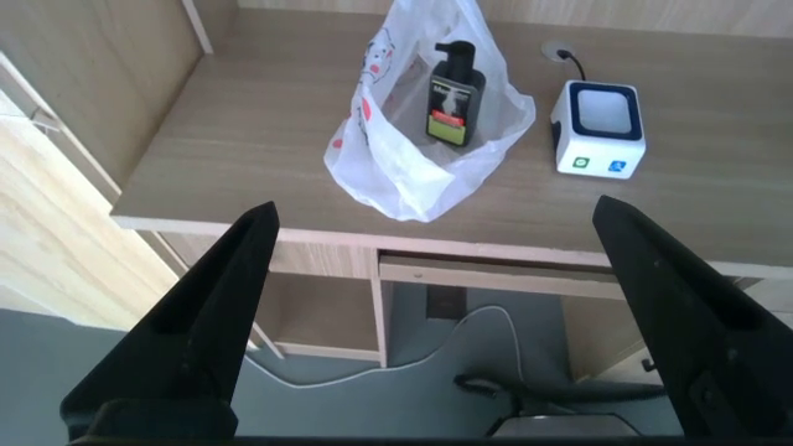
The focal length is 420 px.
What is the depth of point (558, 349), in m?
1.10
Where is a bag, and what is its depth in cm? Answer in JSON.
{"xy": [409, 175], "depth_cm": 43.0}
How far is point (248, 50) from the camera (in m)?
0.67
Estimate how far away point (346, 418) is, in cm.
101.1
